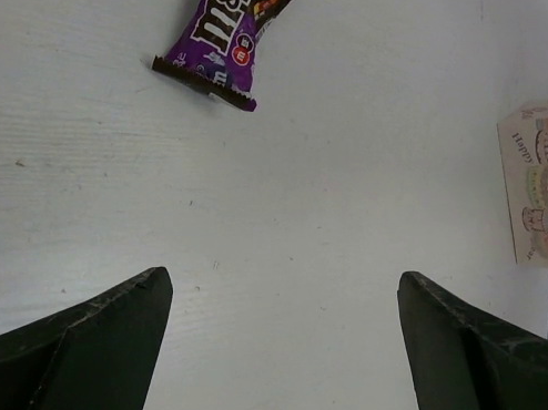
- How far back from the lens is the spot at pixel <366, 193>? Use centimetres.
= 38.7
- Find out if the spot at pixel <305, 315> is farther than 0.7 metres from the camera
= no
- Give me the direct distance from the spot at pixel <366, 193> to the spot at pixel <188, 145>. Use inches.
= 7.0
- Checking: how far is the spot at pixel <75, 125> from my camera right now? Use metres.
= 0.235
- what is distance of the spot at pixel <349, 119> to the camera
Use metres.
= 0.371
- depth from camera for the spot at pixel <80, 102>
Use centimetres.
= 23.6
